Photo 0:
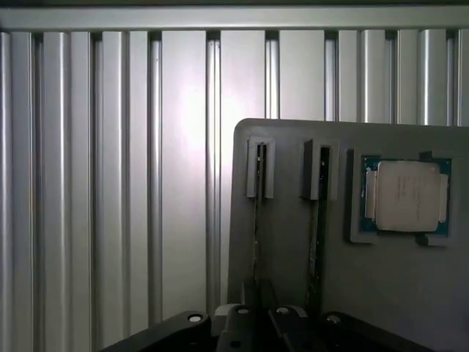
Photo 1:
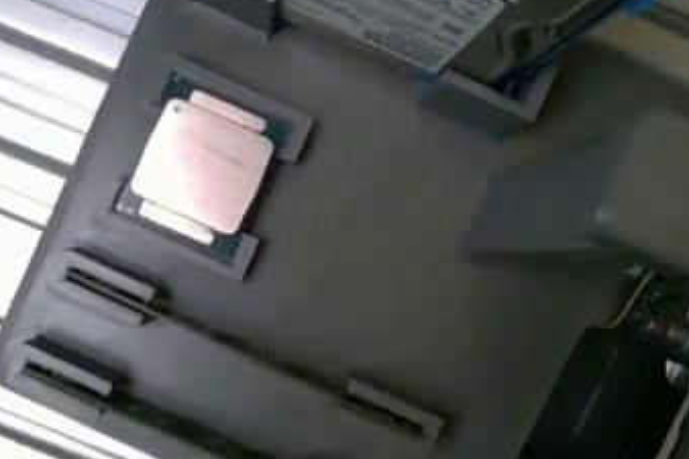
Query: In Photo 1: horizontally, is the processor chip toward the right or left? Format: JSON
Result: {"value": "left"}
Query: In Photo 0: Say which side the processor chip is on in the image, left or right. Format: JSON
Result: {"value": "right"}
